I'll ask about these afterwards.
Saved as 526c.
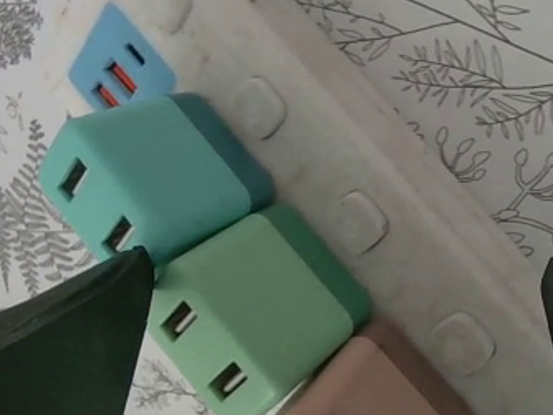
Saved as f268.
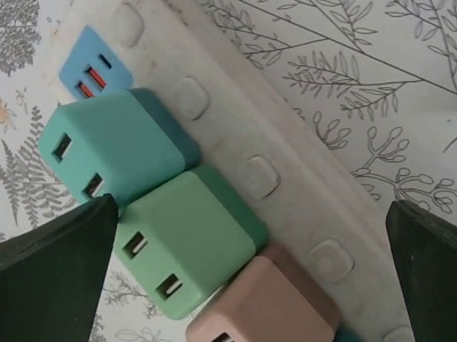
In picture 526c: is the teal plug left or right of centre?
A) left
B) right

A)

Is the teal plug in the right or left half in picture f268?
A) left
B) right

A)

